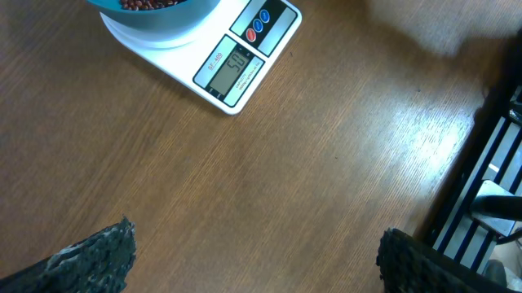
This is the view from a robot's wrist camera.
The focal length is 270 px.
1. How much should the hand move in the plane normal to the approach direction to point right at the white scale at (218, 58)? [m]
0.049 m left, 0.031 m up
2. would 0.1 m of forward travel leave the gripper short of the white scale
yes
